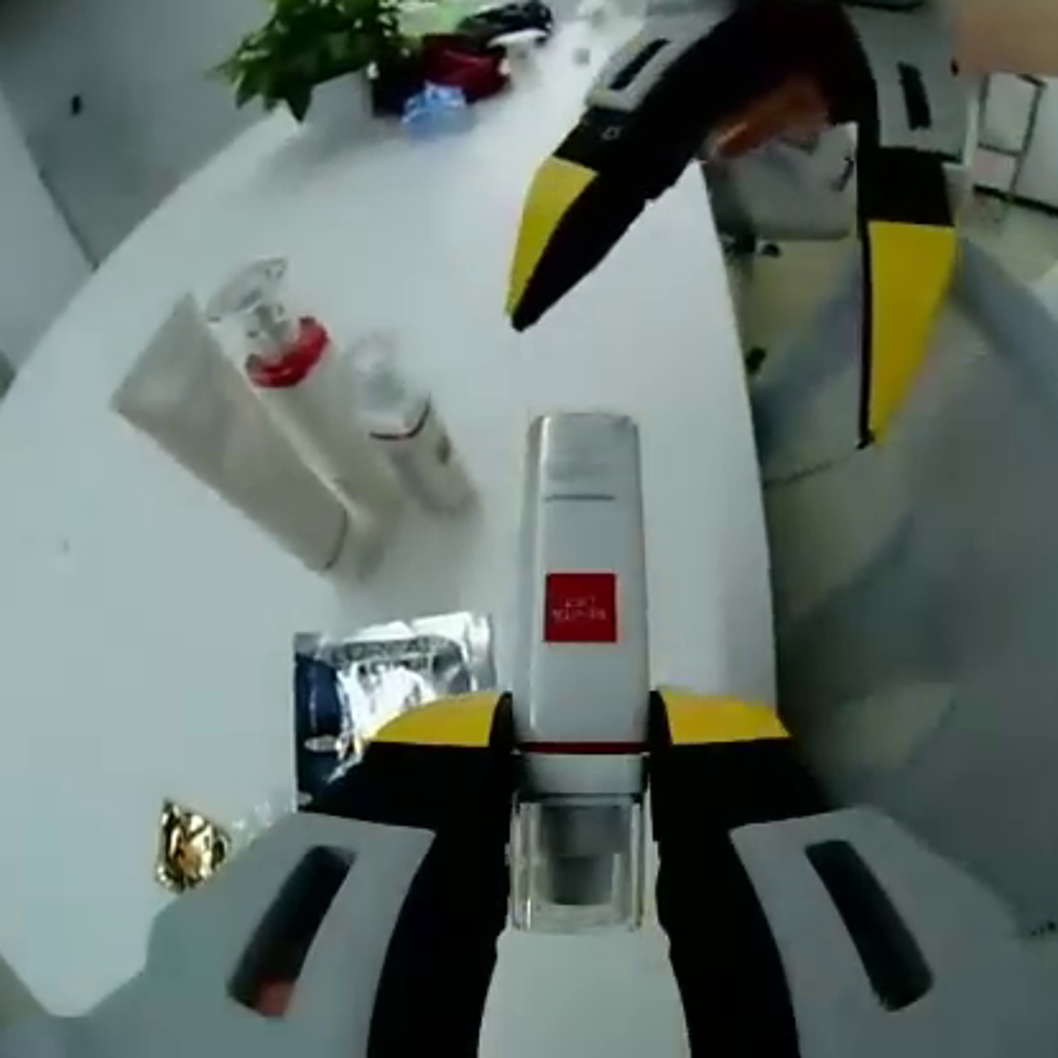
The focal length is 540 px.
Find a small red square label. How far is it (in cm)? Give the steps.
Position in the image: (579, 587)
Edges: (546, 608), (615, 608)
Size in the image = 615 - 546 = 69 px
Actual size ~ 1.5 cm
Distance from the camera = focal length * actual size / size in the image = 540 * 1.5 / 69 = 11.7 cm
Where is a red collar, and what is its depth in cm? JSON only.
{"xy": [281, 368], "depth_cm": 22.4}
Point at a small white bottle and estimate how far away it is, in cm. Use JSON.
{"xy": [398, 414], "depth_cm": 24.1}
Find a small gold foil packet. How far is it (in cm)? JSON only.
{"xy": [192, 847], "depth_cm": 20.3}
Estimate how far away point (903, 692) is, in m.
0.192
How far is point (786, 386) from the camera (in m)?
0.319
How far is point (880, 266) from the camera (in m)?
0.096
